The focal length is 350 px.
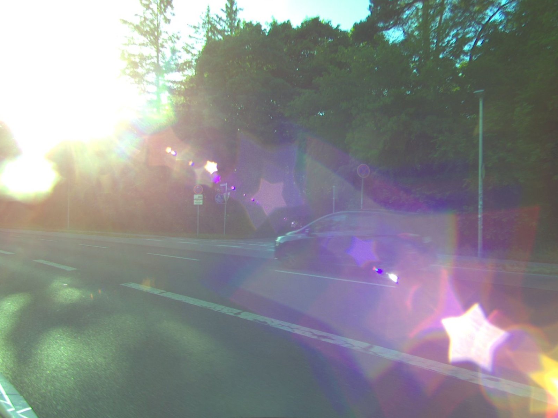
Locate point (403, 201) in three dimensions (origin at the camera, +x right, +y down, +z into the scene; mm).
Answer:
(5303, -331, 14959)

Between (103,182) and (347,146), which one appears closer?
(347,146)

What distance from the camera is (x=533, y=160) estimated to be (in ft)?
40.8

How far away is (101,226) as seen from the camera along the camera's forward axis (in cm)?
3355

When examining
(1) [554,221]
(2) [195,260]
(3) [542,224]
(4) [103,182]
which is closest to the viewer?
(2) [195,260]

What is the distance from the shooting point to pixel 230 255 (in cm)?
1200

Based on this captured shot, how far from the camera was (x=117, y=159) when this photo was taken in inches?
1159

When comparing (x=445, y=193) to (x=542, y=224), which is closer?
(x=542, y=224)

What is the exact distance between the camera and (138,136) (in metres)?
36.7

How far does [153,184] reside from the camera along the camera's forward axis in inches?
1265

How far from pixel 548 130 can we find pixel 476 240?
10.7 m

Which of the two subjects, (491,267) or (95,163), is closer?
(491,267)

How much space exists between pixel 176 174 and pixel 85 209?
19.0 metres

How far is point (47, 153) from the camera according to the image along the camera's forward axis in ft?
127

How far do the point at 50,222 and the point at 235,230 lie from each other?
3041 cm

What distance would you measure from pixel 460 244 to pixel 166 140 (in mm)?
26100

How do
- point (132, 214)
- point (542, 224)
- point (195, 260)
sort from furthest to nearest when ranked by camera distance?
point (132, 214), point (542, 224), point (195, 260)

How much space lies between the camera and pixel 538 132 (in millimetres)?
14087

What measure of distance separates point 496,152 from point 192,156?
762 inches

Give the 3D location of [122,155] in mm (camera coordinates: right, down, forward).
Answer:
(-13521, -4457, 29644)

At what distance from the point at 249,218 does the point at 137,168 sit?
1100 centimetres

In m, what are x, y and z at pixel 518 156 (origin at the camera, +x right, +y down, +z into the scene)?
(8.73, -1.86, 12.93)

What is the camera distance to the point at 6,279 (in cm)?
794
